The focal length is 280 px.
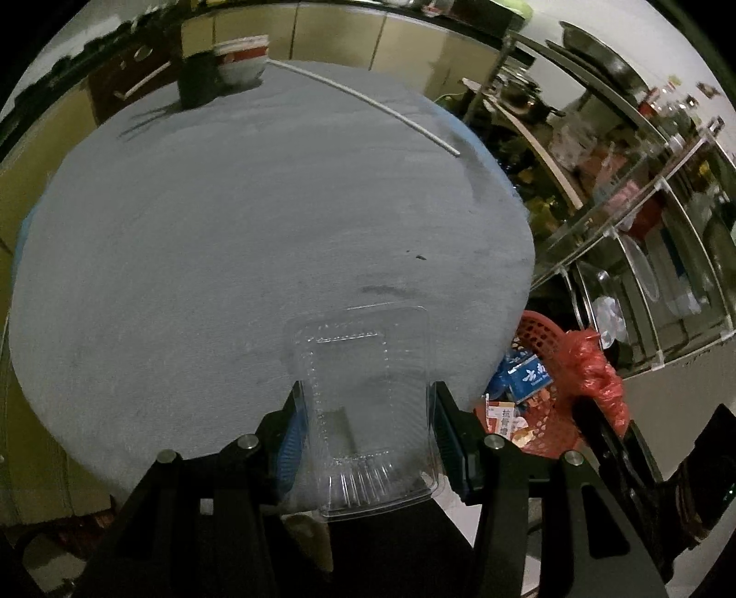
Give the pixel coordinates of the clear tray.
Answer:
(368, 405)

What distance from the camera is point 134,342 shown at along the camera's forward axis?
0.622 ft

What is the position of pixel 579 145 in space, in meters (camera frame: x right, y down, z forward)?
(0.555, -0.444, 0.479)

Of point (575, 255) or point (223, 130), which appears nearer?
point (223, 130)

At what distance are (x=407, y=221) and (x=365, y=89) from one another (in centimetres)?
38.9

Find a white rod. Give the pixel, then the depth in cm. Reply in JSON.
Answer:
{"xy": [368, 100], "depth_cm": 41.6}

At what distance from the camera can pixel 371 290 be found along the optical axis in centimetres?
26.1

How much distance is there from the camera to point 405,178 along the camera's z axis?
1.107 ft

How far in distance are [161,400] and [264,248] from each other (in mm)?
170

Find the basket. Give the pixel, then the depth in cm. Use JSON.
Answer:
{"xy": [543, 349], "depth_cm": 40.0}

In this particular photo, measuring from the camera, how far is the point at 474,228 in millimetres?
327

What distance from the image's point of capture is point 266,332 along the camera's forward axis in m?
0.224

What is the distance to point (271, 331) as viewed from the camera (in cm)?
22.6

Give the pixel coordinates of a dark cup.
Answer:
(198, 83)

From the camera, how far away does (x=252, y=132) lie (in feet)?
1.054

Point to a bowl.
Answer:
[242,57]

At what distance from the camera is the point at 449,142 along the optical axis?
1.327 ft

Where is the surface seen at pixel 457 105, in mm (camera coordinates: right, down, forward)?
(492, -1154, 1178)

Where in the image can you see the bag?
(593, 368)

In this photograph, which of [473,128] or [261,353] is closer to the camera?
[261,353]

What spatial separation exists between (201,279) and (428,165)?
0.333m

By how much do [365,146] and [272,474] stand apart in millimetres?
403
